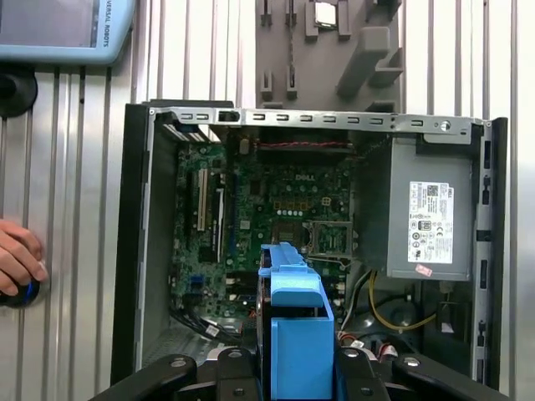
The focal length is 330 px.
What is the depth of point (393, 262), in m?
0.318
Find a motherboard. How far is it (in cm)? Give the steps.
Position in the image: (240, 200)
Edges: (175, 224), (355, 235)
Apparent span = √((355 − 175)² + (235 − 224)²) = 180 px
Actual span ≈ 24.6 cm
Depth = focal length × actual span ÷ apparent span = 330 × 24.6 ÷ 180 = 45.1 cm
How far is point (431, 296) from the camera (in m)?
0.427
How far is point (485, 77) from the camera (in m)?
0.479
